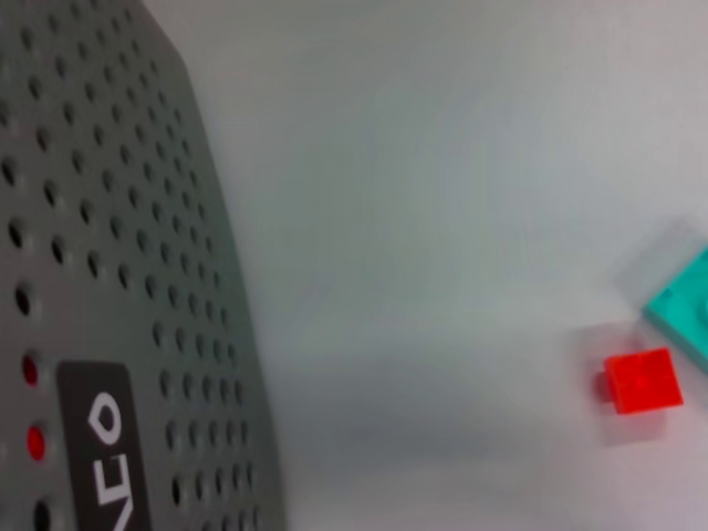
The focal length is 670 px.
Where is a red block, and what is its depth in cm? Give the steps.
Position in the image: (643, 381)
Edges: (638, 352), (648, 409)
Size in pixels = sqrt((648 - 638)^2 + (409 - 352)^2) = 58 px
Physical size ≈ 1.5 cm
Distance from the camera = focal length * physical size / size in pixels = 670 * 1.5 / 58 = 17.3 cm
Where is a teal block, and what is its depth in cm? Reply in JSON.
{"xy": [677, 310], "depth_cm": 18.5}
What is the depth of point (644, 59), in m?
0.21
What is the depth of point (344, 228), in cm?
21.5
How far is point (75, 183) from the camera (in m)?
0.12
